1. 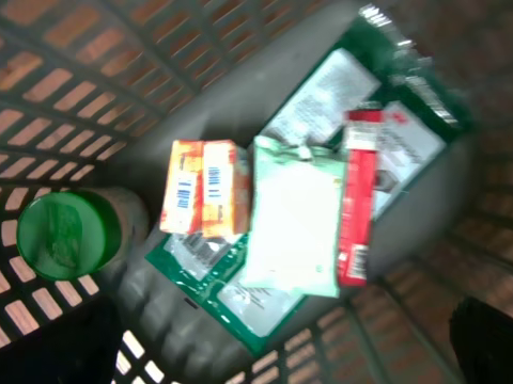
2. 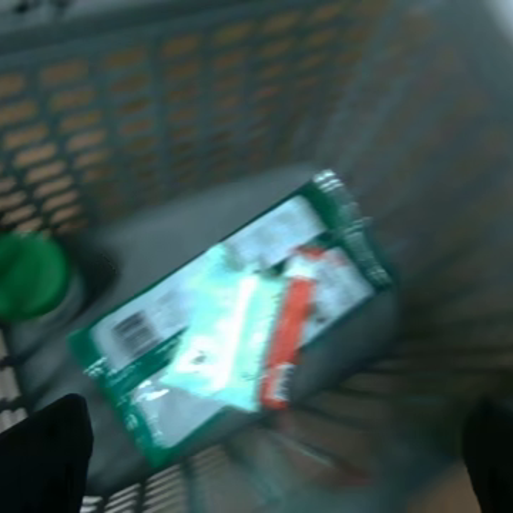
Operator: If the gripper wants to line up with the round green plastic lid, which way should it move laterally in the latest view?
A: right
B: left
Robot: B: left
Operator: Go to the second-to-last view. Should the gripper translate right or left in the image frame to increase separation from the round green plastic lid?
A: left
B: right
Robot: B: right
